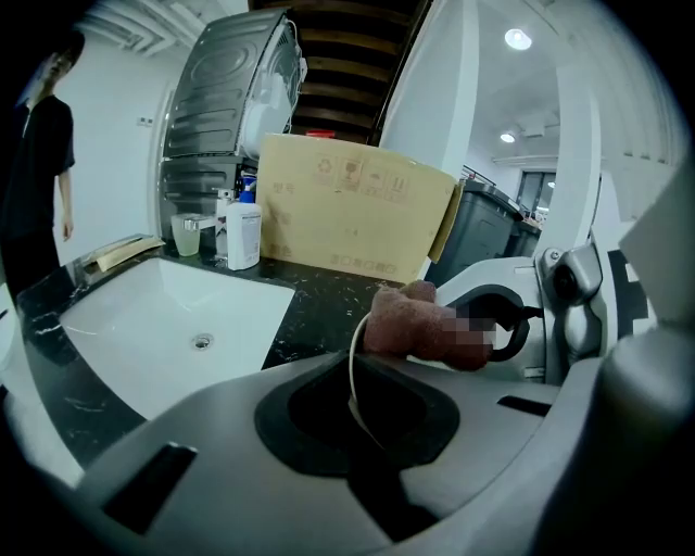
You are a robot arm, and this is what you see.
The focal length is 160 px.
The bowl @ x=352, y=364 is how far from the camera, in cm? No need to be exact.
10 cm.
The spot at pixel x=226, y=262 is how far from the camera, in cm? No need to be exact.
35 cm.
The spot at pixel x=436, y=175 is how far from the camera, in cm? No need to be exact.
36 cm.
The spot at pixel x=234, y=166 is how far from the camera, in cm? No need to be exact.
52 cm.
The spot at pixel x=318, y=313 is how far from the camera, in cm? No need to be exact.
27 cm.
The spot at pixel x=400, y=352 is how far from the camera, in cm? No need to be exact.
10 cm.
